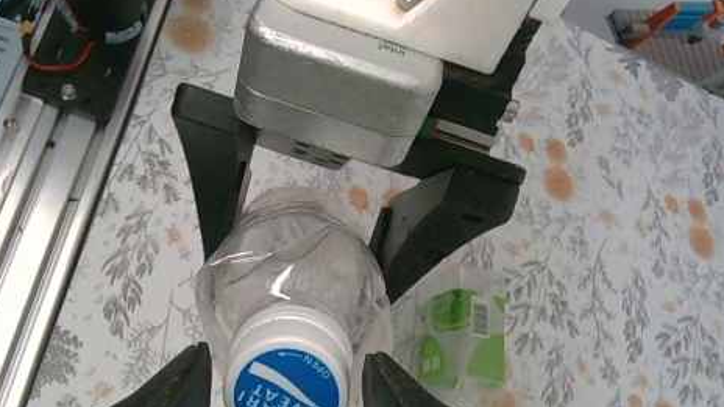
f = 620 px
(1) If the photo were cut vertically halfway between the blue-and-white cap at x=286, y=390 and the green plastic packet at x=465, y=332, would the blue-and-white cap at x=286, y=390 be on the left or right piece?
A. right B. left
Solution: B
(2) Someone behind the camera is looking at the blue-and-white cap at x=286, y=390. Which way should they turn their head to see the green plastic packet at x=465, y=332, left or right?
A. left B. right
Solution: B
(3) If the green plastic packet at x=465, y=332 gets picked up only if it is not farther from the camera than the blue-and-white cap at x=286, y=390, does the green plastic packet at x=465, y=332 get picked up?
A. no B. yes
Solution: A
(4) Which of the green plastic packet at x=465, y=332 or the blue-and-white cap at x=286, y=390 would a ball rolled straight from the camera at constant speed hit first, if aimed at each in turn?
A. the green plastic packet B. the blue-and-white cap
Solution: B
